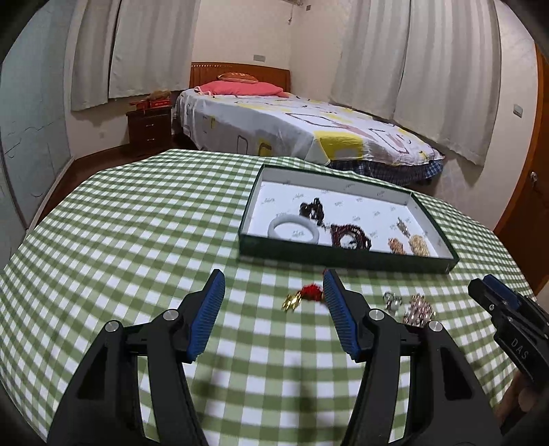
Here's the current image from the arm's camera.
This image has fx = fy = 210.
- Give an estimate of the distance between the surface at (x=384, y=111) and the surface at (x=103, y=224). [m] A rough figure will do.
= 1.97
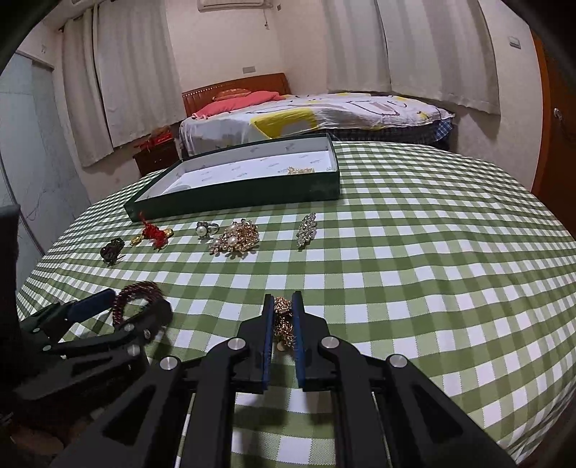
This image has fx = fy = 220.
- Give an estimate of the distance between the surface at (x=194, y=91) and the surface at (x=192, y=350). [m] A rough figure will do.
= 2.69
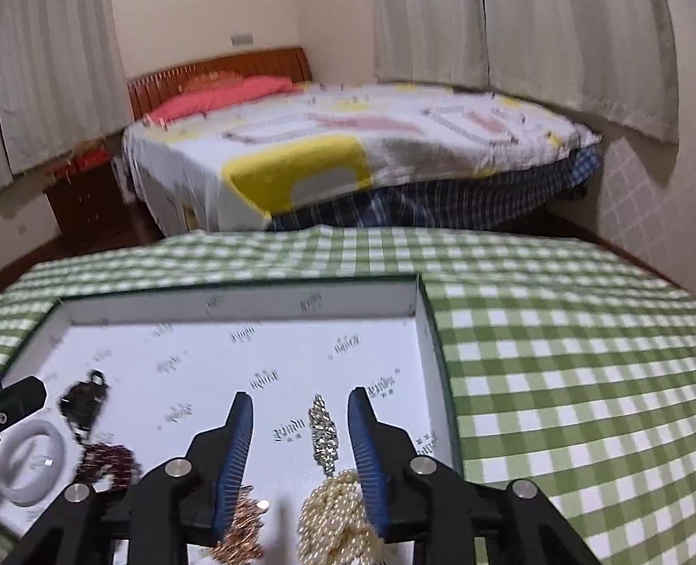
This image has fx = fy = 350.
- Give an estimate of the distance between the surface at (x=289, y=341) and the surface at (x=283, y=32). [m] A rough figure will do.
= 2.83
